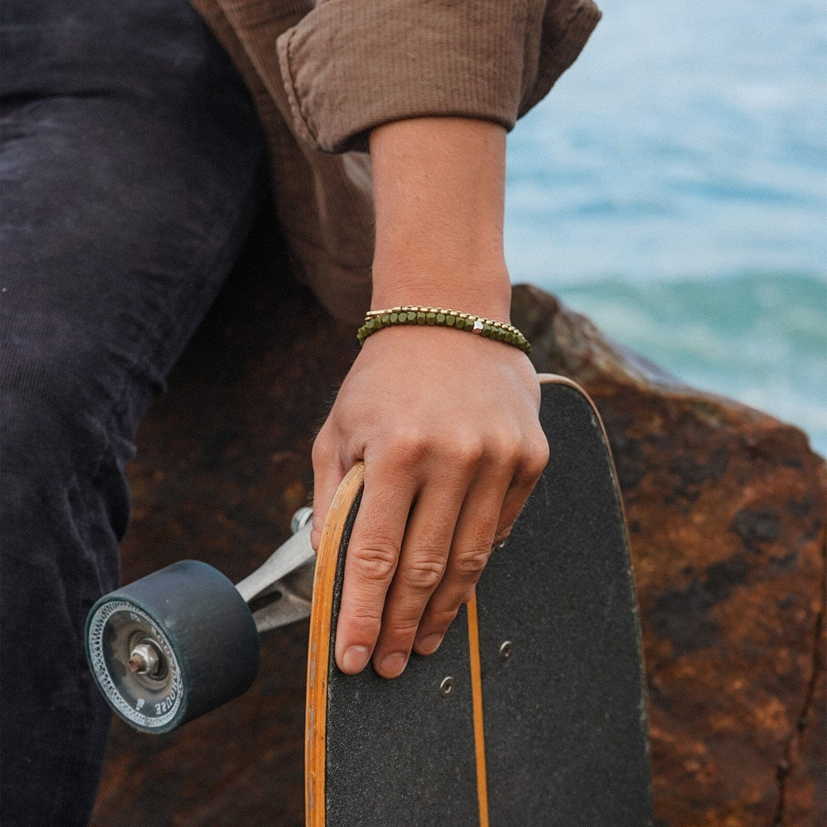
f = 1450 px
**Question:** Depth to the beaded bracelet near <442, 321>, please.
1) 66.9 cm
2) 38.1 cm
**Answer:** 1)

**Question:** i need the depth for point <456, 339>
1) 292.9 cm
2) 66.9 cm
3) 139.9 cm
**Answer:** 2)

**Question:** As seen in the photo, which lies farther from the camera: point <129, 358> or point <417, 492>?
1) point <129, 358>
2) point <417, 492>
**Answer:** 1)

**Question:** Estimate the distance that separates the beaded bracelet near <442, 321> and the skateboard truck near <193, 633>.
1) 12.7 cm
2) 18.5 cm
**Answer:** 2)

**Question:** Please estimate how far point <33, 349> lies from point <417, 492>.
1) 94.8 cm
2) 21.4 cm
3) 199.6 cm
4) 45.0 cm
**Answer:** 2)

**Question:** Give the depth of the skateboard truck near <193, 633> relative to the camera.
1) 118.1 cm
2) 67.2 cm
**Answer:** 2)

